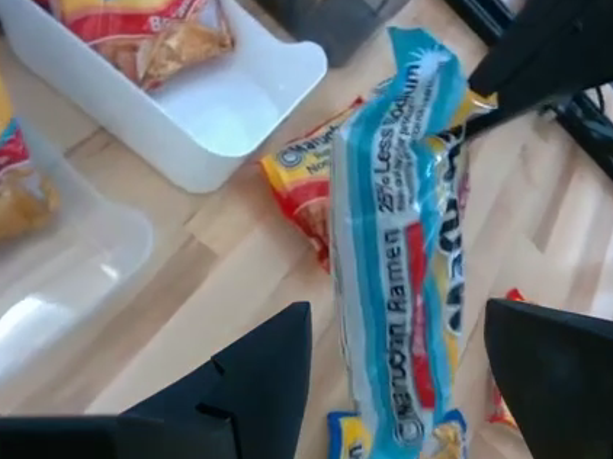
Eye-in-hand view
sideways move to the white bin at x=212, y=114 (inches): left 5
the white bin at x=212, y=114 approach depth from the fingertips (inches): 12
